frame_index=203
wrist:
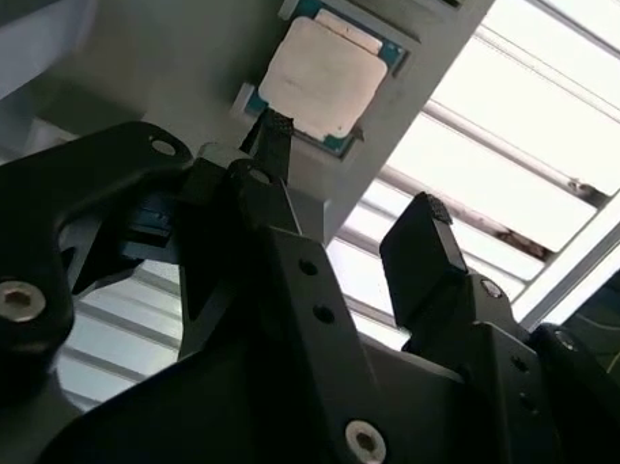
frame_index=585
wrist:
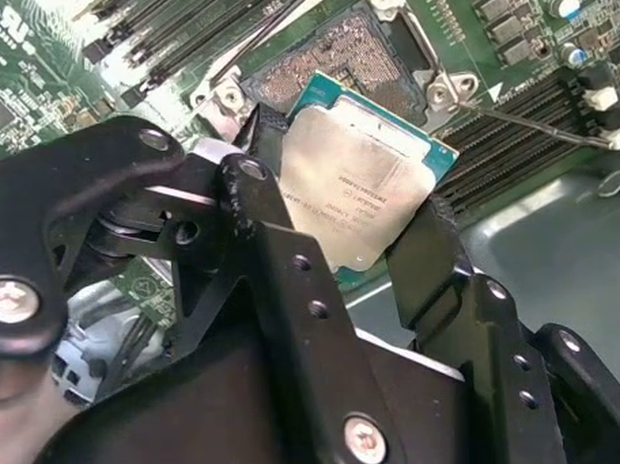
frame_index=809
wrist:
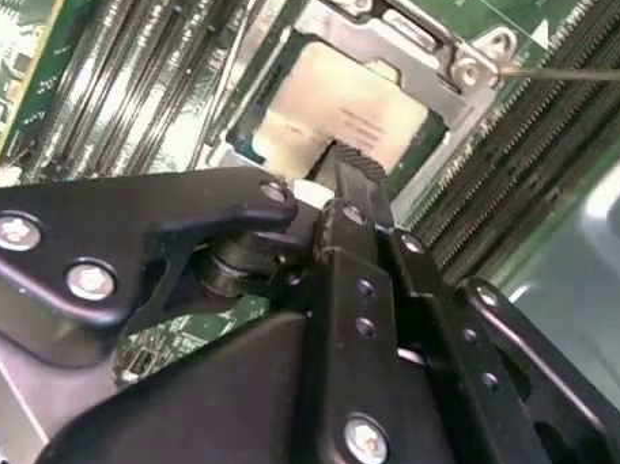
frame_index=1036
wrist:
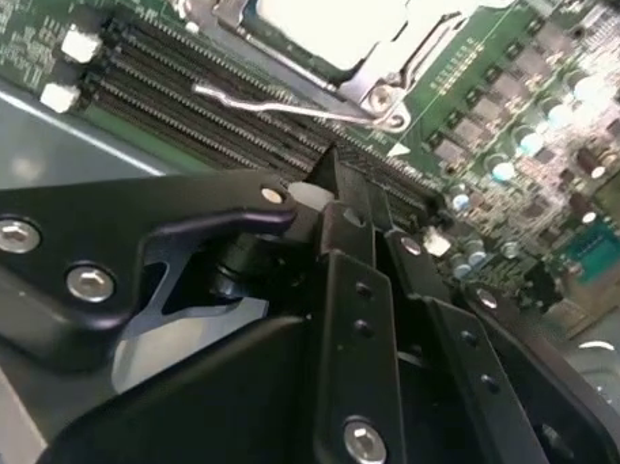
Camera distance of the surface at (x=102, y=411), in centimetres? about 6.3 cm
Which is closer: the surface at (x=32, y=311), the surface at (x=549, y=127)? the surface at (x=32, y=311)
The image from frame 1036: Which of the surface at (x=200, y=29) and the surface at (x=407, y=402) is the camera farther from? the surface at (x=200, y=29)
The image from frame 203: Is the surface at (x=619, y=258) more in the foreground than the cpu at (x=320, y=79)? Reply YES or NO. NO
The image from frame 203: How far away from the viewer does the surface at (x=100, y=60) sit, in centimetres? about 22.7 cm
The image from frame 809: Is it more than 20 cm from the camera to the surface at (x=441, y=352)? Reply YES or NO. NO
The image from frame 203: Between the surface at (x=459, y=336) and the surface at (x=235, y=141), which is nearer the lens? the surface at (x=459, y=336)
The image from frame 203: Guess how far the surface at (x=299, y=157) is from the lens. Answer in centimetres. about 25.1 cm
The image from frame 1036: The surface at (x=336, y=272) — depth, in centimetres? about 9.7 cm
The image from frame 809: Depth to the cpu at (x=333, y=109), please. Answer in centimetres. about 15.9 cm
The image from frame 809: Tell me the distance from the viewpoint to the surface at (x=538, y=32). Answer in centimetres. about 16.0 cm
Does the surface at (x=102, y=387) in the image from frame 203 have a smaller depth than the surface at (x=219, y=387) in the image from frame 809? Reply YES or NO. NO
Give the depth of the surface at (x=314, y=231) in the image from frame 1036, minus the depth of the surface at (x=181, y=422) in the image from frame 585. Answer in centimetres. 5.8 cm
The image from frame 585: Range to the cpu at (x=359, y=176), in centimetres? about 14.3 cm
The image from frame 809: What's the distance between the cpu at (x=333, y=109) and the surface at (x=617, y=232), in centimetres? about 10.5 cm
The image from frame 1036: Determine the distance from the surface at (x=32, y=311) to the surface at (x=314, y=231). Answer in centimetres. about 6.6 cm
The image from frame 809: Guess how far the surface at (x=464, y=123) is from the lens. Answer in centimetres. about 17.1 cm
